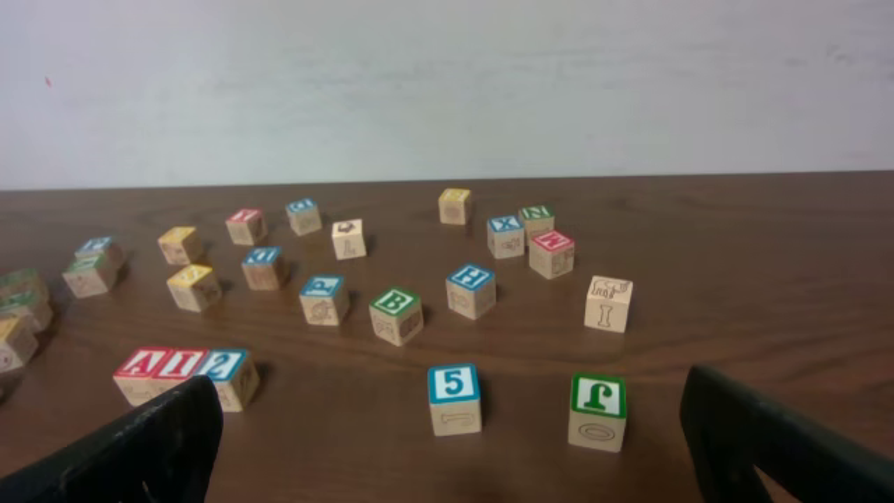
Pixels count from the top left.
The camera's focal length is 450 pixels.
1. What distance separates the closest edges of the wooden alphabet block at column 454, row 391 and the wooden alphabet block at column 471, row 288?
Roughly 8.0 cm.
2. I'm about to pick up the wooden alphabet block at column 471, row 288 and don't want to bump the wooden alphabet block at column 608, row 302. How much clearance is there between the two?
Roughly 7.2 cm.
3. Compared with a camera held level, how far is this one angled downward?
Roughly 32 degrees.
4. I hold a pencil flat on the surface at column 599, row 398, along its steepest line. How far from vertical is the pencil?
Roughly 89 degrees.
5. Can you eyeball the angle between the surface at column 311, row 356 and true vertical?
Roughly 90 degrees.
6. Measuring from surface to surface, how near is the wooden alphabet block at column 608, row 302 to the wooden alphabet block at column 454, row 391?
Roughly 11.2 cm.
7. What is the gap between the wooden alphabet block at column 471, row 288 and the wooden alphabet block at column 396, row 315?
Roughly 2.7 cm.
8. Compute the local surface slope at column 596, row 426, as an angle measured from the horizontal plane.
Roughly 87 degrees.
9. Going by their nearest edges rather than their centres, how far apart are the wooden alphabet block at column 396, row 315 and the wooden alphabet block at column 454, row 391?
Roughly 6.4 cm.
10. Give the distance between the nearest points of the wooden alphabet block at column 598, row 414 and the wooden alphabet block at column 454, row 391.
Roughly 5.1 cm.
